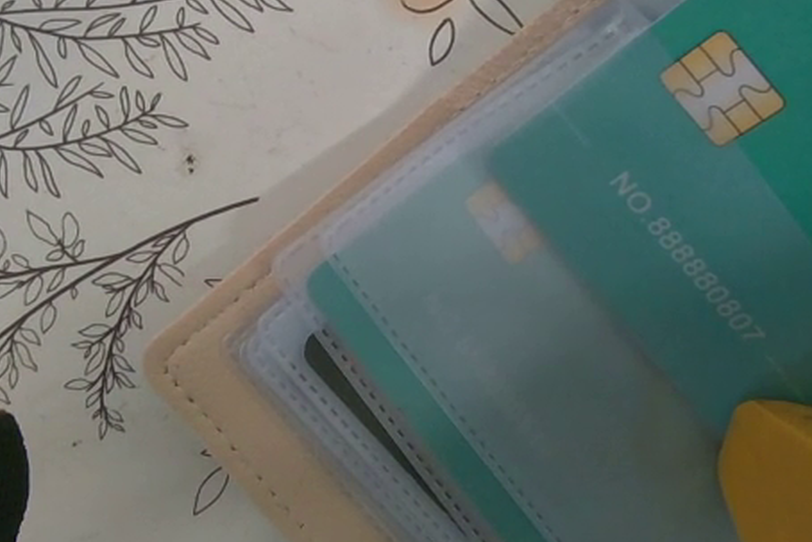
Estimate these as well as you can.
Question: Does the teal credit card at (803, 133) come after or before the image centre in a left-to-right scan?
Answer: after

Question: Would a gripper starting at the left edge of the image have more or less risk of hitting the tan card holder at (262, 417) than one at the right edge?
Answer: more

